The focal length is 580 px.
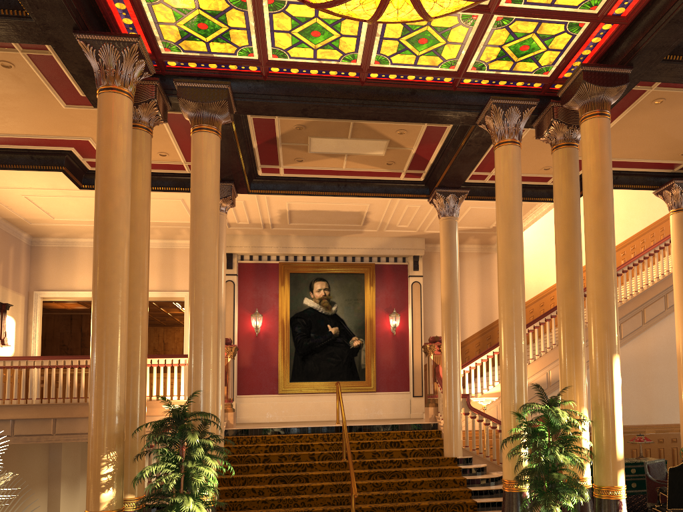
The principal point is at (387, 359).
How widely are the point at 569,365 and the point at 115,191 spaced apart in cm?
581

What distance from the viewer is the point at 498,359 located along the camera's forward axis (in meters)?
16.1

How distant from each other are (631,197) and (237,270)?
37.9ft

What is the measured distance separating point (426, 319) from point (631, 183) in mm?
6462

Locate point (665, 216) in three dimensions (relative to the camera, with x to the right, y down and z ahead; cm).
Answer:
(823, -425, 1725)

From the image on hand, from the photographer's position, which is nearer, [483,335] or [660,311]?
[660,311]

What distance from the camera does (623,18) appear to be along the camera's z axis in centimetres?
648

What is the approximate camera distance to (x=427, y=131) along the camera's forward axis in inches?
360

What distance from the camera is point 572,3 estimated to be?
623 centimetres

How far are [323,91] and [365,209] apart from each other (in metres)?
5.48

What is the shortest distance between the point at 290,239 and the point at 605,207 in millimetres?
9600

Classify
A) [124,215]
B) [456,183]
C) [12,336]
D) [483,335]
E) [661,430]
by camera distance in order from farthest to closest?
[483,335]
[12,336]
[661,430]
[456,183]
[124,215]

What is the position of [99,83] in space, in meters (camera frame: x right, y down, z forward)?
(-3.13, -2.96, 6.22)

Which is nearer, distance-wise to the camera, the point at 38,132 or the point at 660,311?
the point at 38,132

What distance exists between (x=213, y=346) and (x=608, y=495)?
499cm

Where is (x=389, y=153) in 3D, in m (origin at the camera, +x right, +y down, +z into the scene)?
(0.00, -3.52, 9.93)

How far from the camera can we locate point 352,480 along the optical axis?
8536 mm

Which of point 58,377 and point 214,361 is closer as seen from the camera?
point 214,361

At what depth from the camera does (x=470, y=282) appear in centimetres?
1621

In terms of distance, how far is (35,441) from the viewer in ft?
35.4

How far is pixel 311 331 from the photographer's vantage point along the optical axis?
15.2m

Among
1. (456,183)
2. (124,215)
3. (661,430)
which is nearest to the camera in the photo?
(124,215)

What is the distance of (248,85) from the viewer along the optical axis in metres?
7.47
